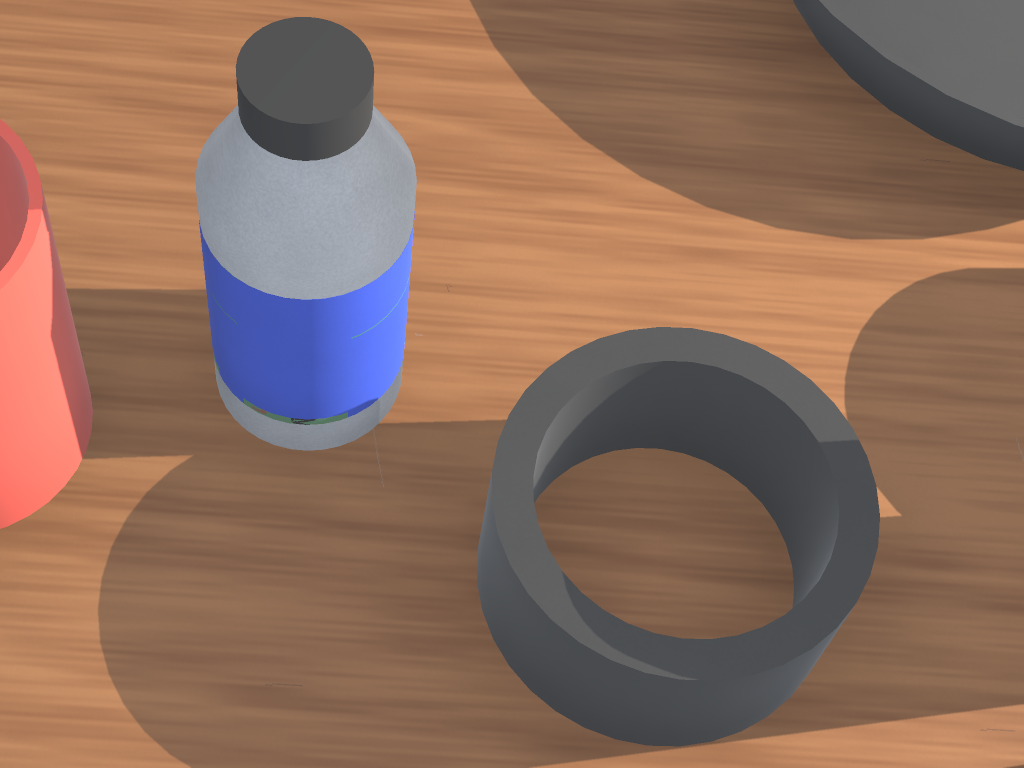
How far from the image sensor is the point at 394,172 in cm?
40.7

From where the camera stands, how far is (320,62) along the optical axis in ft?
1.258

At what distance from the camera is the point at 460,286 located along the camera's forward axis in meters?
0.512

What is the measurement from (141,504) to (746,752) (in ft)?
0.564

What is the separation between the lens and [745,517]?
483mm

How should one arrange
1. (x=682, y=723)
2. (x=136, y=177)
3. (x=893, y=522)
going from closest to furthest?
(x=682, y=723), (x=893, y=522), (x=136, y=177)

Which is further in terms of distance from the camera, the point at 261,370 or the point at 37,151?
the point at 37,151

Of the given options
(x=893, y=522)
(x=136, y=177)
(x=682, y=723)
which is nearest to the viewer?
(x=682, y=723)

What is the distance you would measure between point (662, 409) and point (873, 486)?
63 millimetres

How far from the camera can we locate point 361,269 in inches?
16.16

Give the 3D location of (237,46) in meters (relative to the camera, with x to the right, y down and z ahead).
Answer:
(-0.086, -0.106, 0.549)

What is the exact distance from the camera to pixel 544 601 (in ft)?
1.355

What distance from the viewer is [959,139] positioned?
0.545 m

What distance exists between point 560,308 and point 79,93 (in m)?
0.162

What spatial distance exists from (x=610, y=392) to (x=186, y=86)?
0.177 m

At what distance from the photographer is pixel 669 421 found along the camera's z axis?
47.7 cm

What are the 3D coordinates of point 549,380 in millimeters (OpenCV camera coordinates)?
(9, -1, 443)

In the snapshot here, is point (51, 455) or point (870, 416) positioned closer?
point (51, 455)

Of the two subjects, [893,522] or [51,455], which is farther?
[893,522]

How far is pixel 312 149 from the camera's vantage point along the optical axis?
0.383 metres

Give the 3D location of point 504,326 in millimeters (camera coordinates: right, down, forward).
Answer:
(-2, -17, 507)

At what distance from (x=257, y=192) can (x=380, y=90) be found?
0.521 feet

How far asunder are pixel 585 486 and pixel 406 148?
0.115 m
